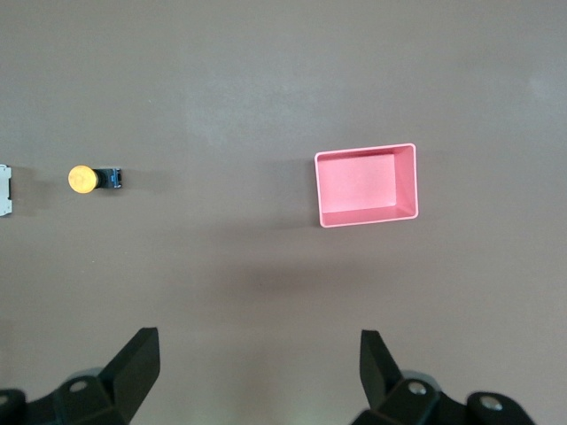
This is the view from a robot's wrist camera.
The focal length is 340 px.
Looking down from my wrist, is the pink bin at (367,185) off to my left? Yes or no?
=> No.
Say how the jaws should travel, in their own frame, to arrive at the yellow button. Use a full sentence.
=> 26.7 centimetres left, 6.9 centimetres up and 32.1 centimetres forward to get there.
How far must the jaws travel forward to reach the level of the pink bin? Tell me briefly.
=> Around 40.3 centimetres forward.
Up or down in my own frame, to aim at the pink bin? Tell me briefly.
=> Up.
